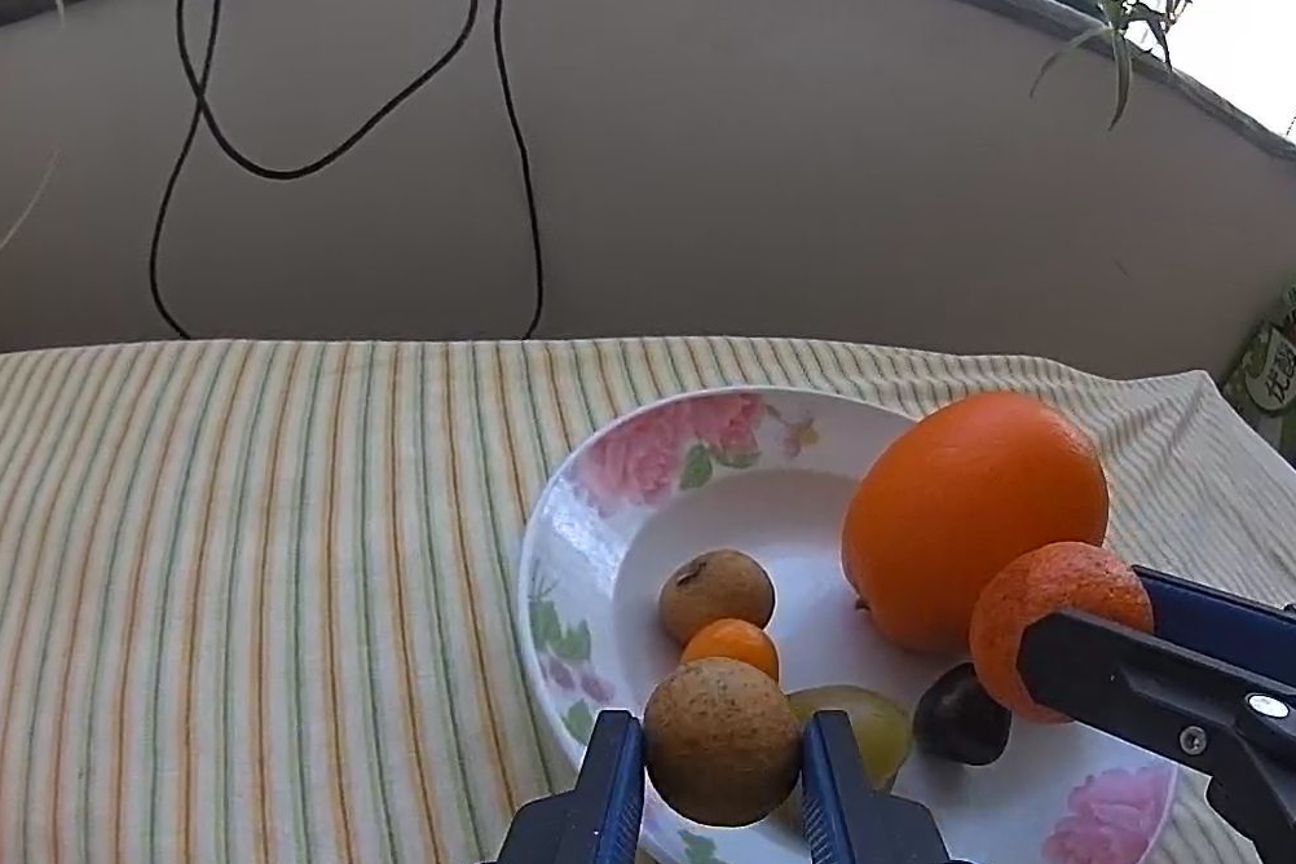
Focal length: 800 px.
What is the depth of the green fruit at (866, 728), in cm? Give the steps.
Actual span ≈ 2.5 cm
Edge pixels: (817, 686), (903, 760)
Apparent span = √((903 − 817)² + (760 − 686)²) = 113 px
Depth = focal length × actual span ÷ apparent span = 800 × 2.5 ÷ 113 = 17.7 cm
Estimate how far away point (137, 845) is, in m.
0.125
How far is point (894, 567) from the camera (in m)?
0.192
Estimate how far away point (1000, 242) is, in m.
0.547
